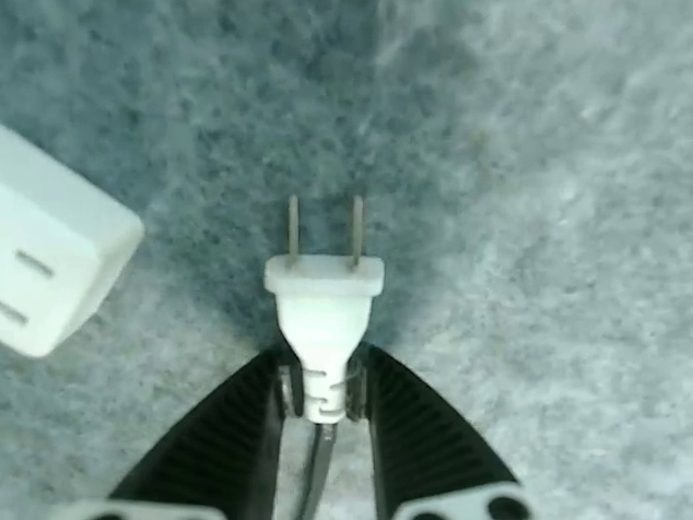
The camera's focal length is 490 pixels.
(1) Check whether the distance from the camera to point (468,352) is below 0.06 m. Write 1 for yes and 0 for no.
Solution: 0
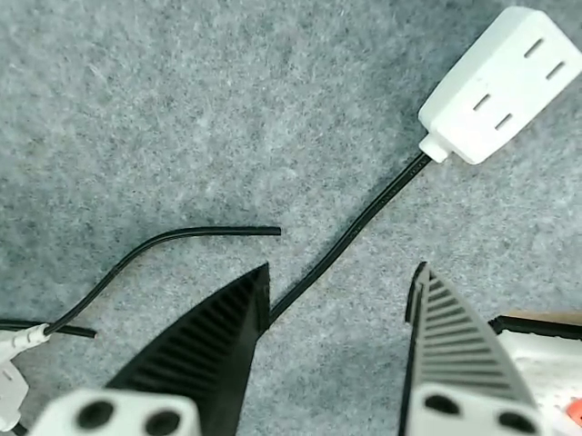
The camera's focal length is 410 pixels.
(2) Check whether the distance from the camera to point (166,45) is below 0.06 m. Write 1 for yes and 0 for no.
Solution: 0
